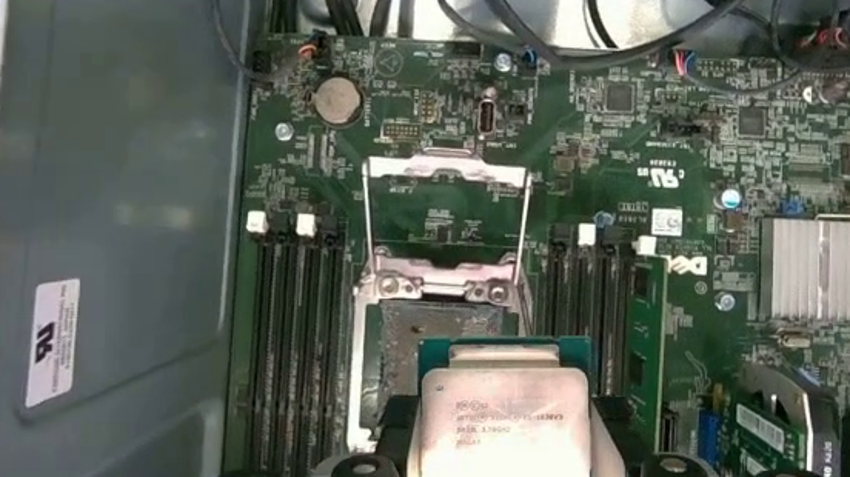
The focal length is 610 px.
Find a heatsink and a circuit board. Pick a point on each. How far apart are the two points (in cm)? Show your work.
Heatsink: at (818, 260), depth ≈ 25.1 cm
Circuit board: at (667, 168), depth ≈ 26.5 cm
Offset across the image ≈ 7.0 cm
Depth offset = 26.5 - 25.1 = 1.4 cm
Distance = sqrt(offset across the image^2 + depth offset^2) = sqrt(7.0^2 + 1.4^2) = 7.1 cm
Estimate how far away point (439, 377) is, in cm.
15.7
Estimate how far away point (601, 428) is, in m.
0.139
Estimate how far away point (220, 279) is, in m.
0.256
